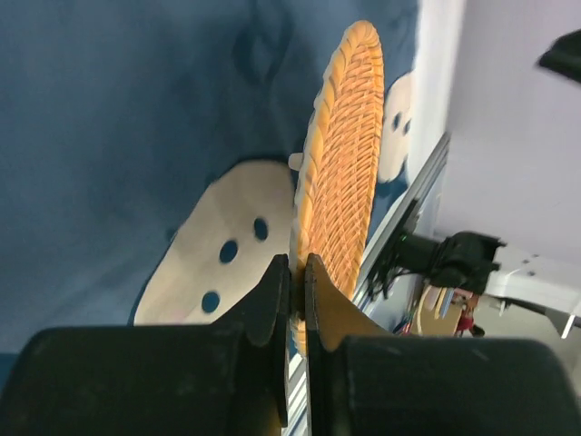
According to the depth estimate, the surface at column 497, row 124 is twenty-seven inches from the camera.
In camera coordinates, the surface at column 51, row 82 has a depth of five inches.
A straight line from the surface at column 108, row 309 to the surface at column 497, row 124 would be twenty-nine inches long.
